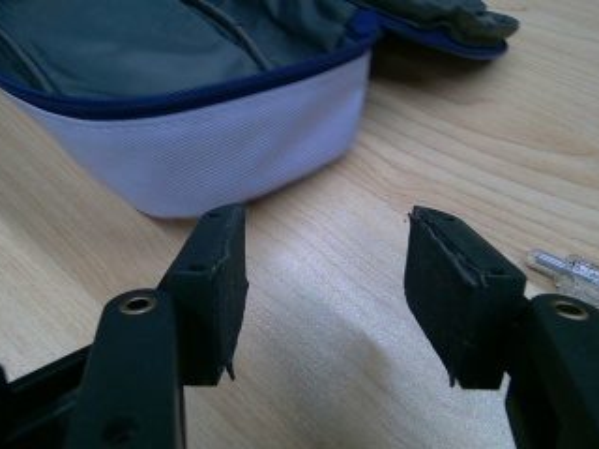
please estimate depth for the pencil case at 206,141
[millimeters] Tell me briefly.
The camera is separated from the pencil case at 206,141 by 118 mm.
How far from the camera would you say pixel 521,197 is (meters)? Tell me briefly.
Pixel 521,197 is at a depth of 0.155 m.
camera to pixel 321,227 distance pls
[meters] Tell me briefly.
In this image, the depth of pixel 321,227 is roughly 0.144 m.
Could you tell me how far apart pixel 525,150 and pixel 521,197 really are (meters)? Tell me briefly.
Going straight from pixel 525,150 to pixel 521,197 covers 0.027 m.
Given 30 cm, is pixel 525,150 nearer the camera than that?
yes
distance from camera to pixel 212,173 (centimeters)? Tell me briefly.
Along the camera's viewing axis, pixel 212,173 is 12.3 cm out.
